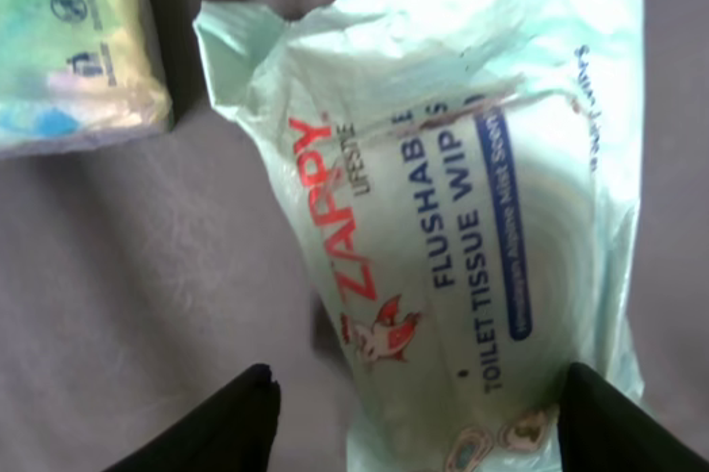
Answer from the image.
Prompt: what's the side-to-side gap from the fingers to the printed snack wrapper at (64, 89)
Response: Roughly 2.0 inches left for the printed snack wrapper at (64, 89).

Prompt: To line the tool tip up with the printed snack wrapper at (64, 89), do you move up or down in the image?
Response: Looks like up.

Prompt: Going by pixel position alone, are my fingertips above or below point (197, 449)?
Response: The fingertips appear above point (197, 449) in the image.

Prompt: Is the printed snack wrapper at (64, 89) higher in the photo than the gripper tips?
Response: Yes.

